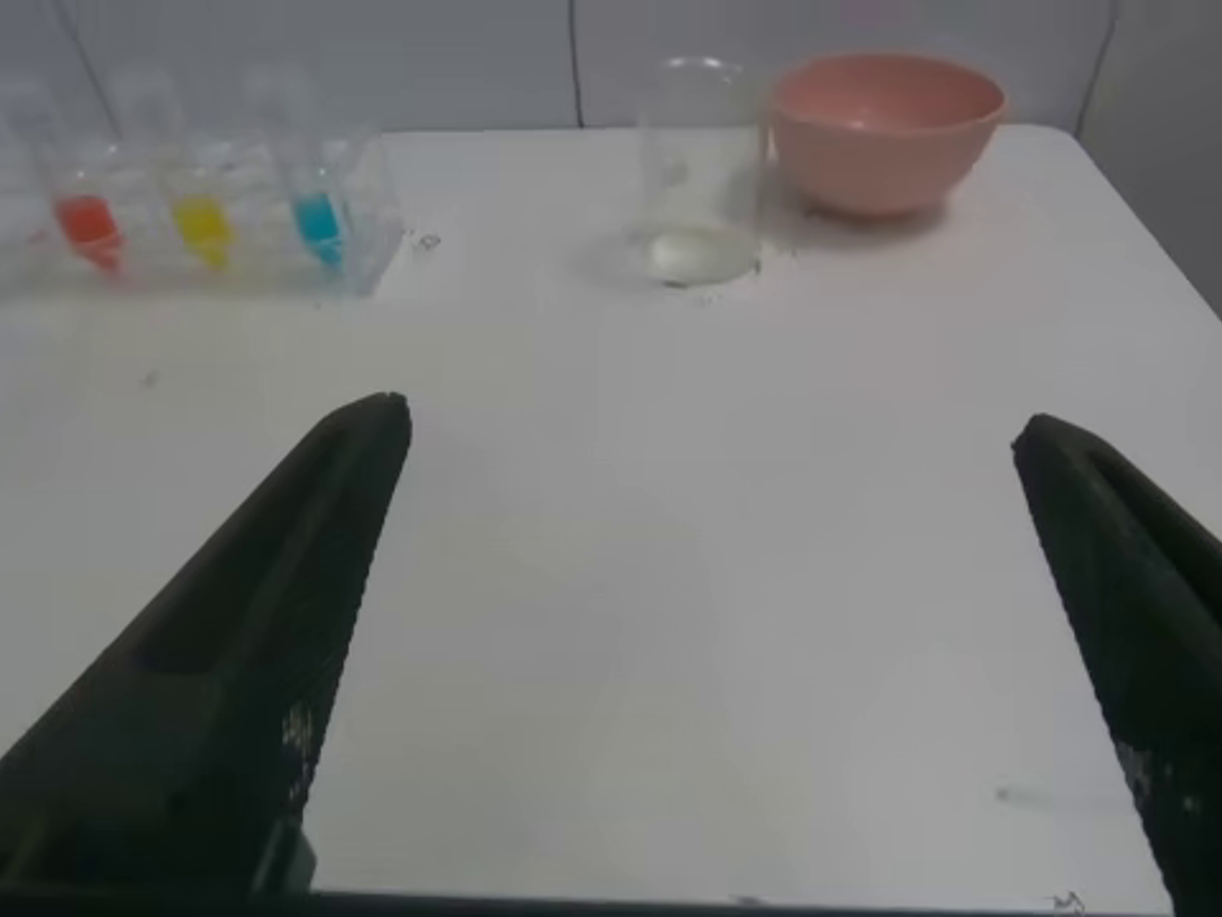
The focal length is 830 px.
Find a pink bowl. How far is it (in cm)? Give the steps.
Pixel: (887, 161)
Edge pixels: (775, 136), (989, 136)
Span in the image = 989 - 775 = 214 px
Actual span: about 12.4 cm
Depth = focal length * actual span / span in the image = 830 * 12.4 / 214 = 48.1 cm
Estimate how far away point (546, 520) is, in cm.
36.1
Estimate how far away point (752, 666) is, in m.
0.30
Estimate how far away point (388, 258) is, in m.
0.53
